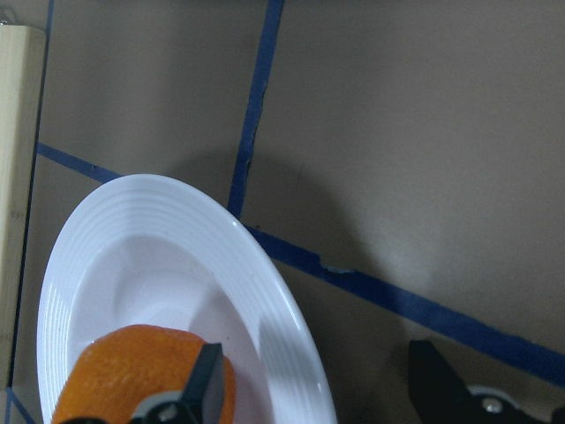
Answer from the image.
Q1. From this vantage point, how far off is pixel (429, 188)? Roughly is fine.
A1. Roughly 14cm.

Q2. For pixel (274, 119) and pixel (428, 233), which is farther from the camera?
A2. Pixel (274, 119), it's more distant.

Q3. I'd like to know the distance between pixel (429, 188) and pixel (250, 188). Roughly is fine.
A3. It's about 9cm.

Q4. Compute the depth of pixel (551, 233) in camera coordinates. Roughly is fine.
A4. 12cm.

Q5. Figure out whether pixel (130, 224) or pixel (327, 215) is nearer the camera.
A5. pixel (327, 215)

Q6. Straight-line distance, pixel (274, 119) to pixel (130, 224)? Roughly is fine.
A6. Approximately 9cm.

